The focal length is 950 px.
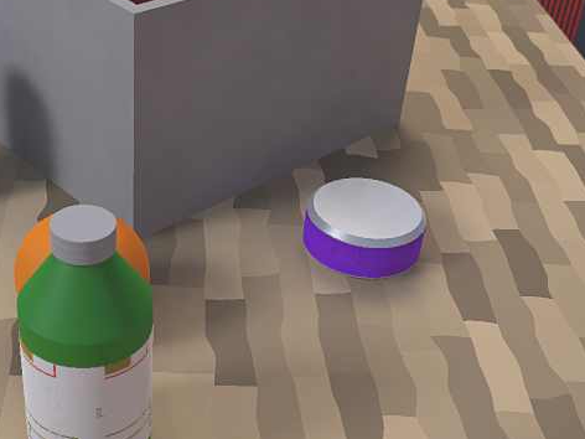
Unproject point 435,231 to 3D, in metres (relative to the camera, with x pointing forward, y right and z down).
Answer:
(0.719, 0.107, 0.009)

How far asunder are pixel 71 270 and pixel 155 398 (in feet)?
0.47

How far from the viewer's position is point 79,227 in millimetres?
425

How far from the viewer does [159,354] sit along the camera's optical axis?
0.58 metres

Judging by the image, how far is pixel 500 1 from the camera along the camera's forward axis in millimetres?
1134

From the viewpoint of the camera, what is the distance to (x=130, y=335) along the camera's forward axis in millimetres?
439

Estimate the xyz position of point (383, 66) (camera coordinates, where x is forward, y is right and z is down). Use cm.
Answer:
(79.8, 7.5, -12.7)

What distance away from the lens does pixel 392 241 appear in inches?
25.34

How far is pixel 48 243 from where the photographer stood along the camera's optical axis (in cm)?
54.1

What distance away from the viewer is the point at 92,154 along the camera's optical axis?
66.6 cm

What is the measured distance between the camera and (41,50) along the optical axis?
666mm

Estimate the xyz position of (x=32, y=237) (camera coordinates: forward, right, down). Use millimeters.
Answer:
(551, -152, 11)

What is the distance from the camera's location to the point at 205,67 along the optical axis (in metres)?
0.64
